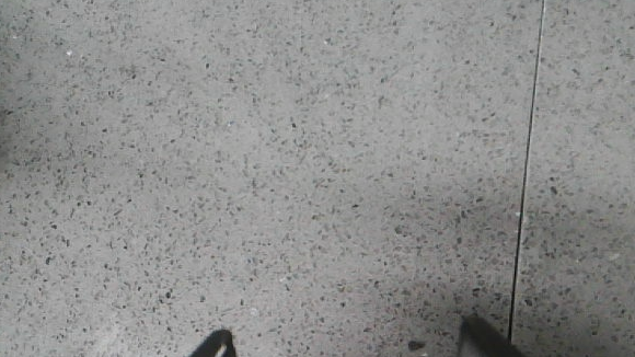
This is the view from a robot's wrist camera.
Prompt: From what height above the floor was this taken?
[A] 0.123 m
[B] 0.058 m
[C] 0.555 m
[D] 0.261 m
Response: [D]

